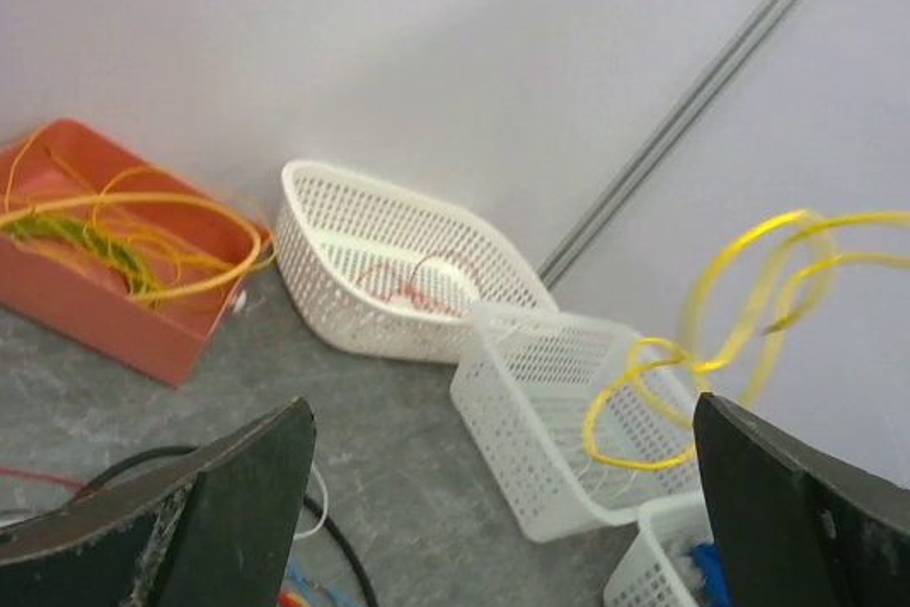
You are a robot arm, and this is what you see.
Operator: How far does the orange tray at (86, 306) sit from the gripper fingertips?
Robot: 441 mm
